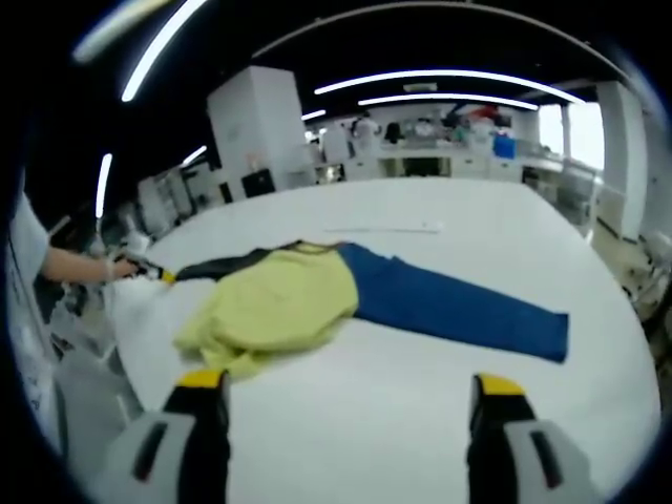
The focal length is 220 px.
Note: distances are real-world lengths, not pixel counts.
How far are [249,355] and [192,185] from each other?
6.799m

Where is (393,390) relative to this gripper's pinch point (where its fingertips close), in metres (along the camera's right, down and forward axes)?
(0.038, 0.068, 0.074)

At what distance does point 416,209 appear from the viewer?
60.5 centimetres

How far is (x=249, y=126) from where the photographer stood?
226.1 centimetres

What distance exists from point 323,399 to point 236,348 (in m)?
0.134

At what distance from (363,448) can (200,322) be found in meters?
0.292

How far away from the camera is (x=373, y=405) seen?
0.190m

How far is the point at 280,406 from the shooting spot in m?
0.202

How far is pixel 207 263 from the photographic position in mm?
570

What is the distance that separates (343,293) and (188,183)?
6.818 meters

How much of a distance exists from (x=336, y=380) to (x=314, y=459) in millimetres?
95

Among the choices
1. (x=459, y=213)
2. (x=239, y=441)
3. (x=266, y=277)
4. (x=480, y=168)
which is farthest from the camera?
(x=480, y=168)

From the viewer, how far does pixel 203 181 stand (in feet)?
15.848

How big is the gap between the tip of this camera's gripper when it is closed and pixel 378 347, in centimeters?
13.3

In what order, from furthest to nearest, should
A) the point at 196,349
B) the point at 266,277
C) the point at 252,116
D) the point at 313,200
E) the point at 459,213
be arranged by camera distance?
1. the point at 252,116
2. the point at 313,200
3. the point at 459,213
4. the point at 266,277
5. the point at 196,349

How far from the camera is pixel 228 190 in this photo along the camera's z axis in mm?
2985

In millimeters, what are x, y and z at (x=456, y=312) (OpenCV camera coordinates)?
(148, 55, 267)

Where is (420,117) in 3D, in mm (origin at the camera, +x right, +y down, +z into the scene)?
(2166, -4505, 4971)

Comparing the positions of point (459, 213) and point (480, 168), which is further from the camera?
point (480, 168)

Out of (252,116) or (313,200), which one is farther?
(252,116)

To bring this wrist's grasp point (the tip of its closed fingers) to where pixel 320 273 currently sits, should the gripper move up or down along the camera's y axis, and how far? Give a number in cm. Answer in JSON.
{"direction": "up", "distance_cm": 5.2}

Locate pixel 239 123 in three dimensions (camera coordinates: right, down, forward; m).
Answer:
(-1.465, -2.050, 2.262)

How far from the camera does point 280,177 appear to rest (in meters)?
2.696

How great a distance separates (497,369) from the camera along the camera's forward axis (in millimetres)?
184

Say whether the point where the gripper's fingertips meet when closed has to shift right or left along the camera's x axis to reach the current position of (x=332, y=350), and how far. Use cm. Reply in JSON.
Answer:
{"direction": "left", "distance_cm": 2.8}

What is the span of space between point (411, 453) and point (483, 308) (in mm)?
211

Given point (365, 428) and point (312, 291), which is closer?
point (365, 428)
